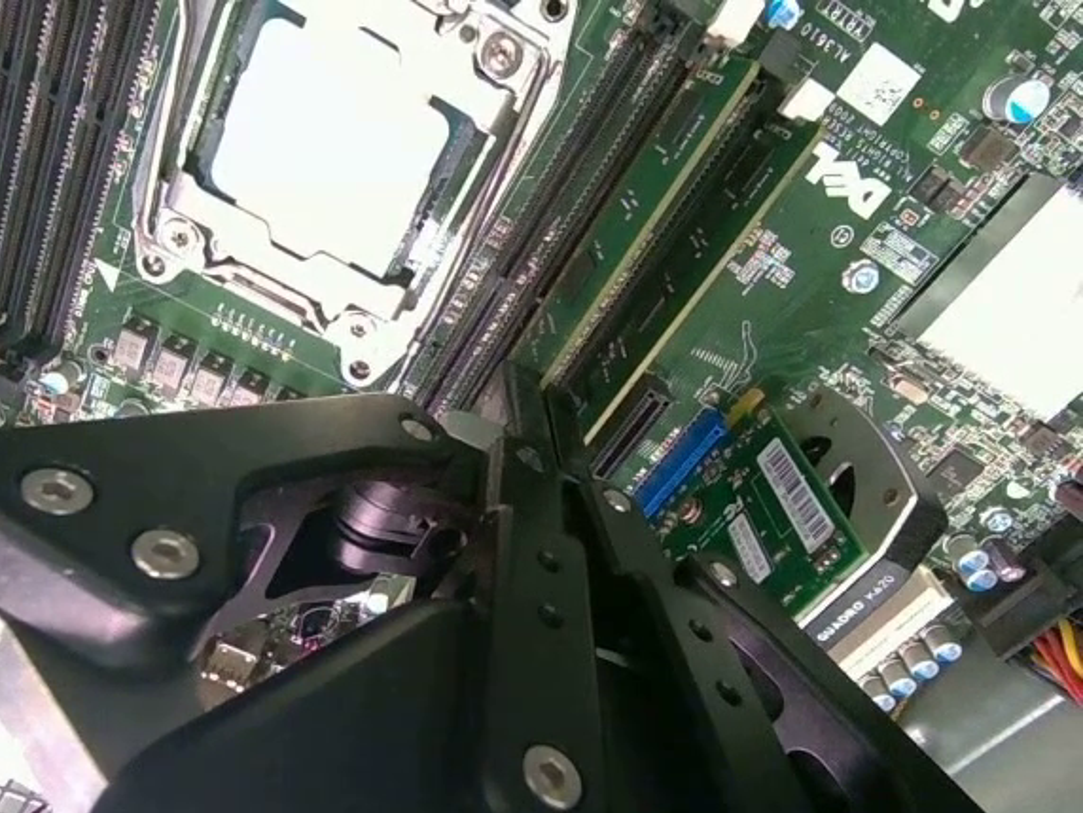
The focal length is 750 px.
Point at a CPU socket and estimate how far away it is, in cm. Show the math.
Position in the image: (336, 143)
Edges: (179, 48), (491, 211)
Size in pixels = sqrt((491 - 179)^2 + (211 - 48)^2) = 352 px
Physical size ≈ 7.4 cm
Depth = focal length * physical size / size in pixels = 750 * 7.4 / 352 = 15.8 cm
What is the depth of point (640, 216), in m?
0.170
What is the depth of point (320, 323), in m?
0.185
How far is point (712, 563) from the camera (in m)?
0.124
